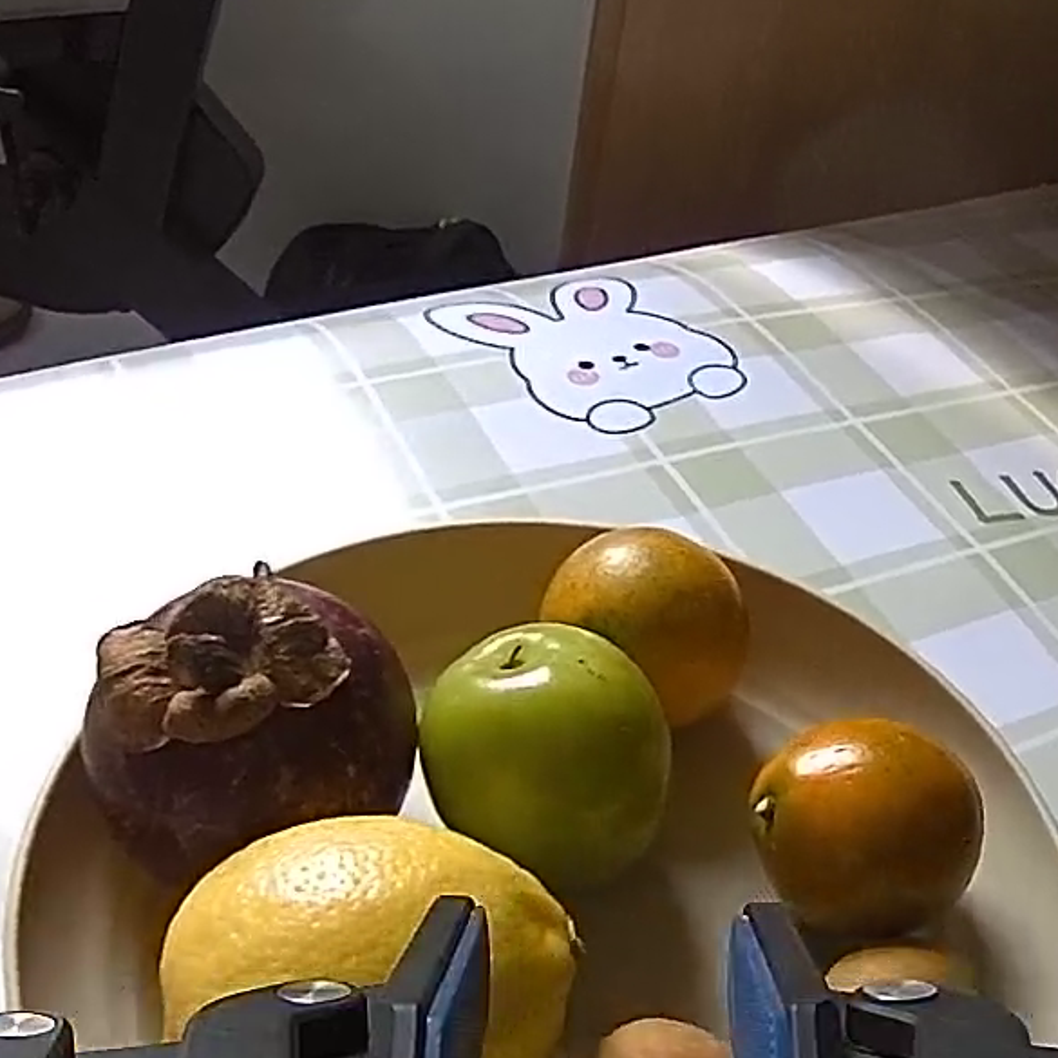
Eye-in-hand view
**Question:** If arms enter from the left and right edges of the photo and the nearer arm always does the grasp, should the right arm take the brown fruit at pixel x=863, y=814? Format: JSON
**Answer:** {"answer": "yes"}

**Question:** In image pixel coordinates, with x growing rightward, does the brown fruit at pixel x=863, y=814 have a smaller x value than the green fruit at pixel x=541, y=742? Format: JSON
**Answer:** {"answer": "no"}

